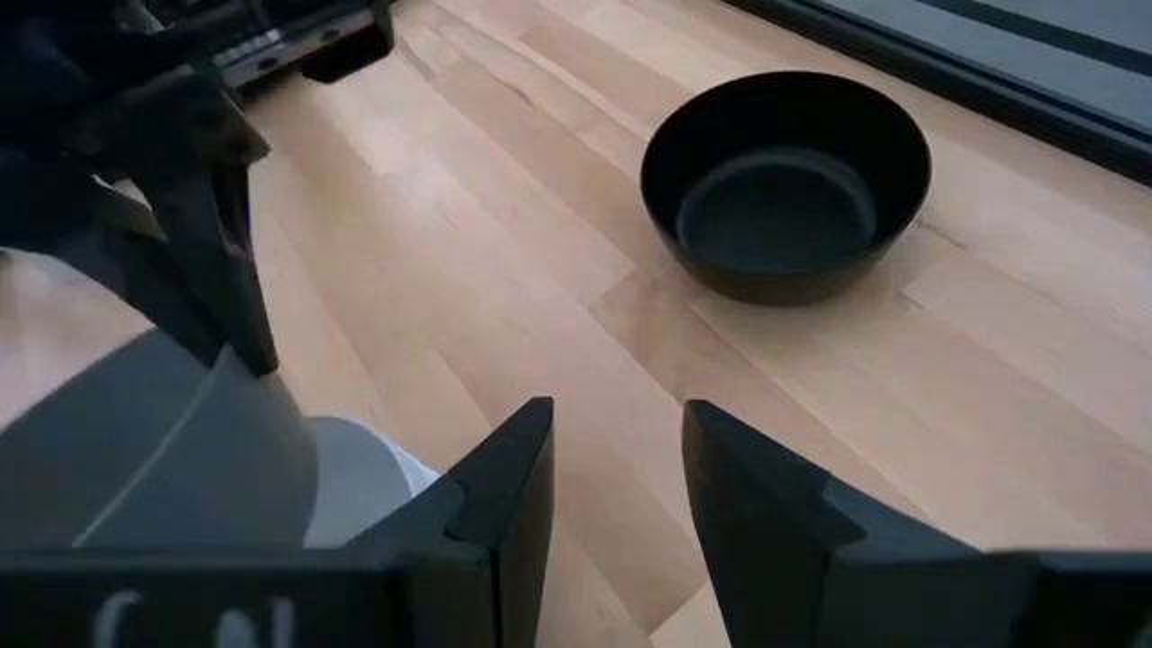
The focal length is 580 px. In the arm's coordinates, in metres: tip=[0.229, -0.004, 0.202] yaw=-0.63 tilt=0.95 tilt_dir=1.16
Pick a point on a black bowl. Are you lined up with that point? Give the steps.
Black bowl: pixel (785, 173)
Going straight down, the gripper lands at: (722, 585)
Gap right in the picture ≈ 0.077 m
Gap up in the picture ≈ 0.260 m
Picture right, in the arm's axes = (cos(yaw), sin(yaw)) = (cos(-0.63), sin(-0.63)) = (0.808, -0.589)
Picture up, in the arm's axes = (-sin(yaw), cos(yaw)) = (0.589, 0.808)
Move = gap right × picture right + gap up × picture up = 0.077 × (0.808, -0.589) + 0.260 × (0.589, 0.808) = (0.215, 0.165) m
Goal = tip + move = (0.229, -0.004) + (0.215, 0.165) = (0.444, 0.161) m
Distance to move = √(0.215² + 0.165²) = 0.271 m
Lined up (within 0.02 m)? 0.271 ≥ 0.02, so no
